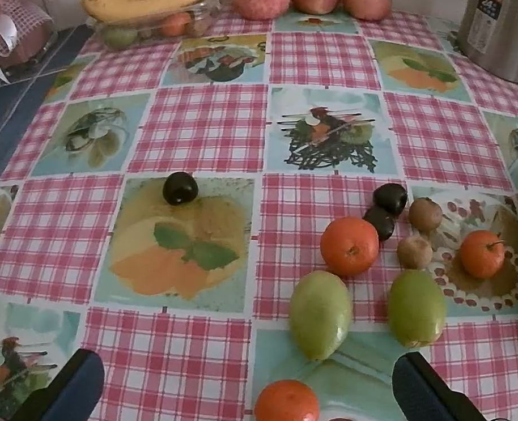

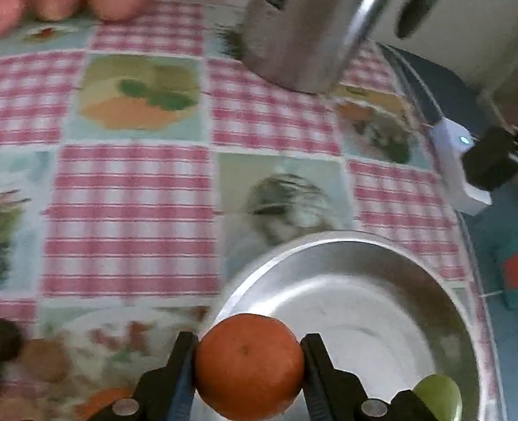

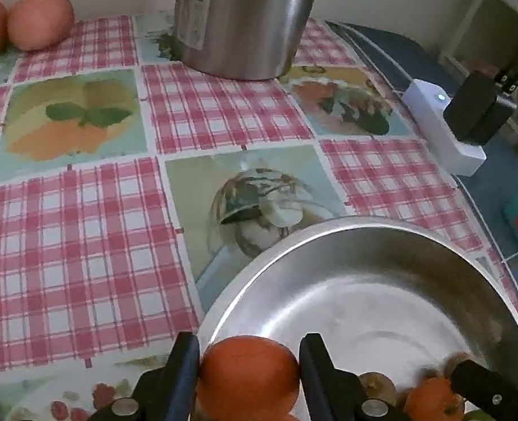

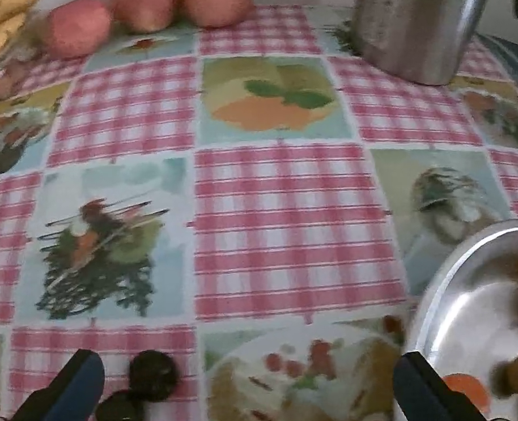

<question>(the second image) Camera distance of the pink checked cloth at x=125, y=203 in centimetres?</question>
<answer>23.7</answer>
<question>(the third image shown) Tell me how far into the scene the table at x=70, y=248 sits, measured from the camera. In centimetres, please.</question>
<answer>17.6</answer>
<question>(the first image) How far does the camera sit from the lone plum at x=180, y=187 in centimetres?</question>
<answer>26.4</answer>
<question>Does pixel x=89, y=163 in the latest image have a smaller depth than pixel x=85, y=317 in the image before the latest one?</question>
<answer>No.</answer>
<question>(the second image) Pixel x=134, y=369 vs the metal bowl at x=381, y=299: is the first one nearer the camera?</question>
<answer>Yes.</answer>
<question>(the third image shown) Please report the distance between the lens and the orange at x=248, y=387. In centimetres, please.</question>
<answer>10.2</answer>
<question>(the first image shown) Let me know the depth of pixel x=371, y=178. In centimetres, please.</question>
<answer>28.6</answer>
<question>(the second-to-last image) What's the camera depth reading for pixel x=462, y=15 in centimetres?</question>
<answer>48.3</answer>
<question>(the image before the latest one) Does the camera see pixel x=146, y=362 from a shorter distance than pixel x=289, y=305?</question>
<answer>Yes.</answer>
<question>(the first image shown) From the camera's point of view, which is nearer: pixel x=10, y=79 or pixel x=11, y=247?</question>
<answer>pixel x=11, y=247</answer>
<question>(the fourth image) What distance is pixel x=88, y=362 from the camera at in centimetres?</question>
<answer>8.6</answer>
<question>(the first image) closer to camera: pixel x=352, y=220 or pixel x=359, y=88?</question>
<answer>pixel x=352, y=220</answer>
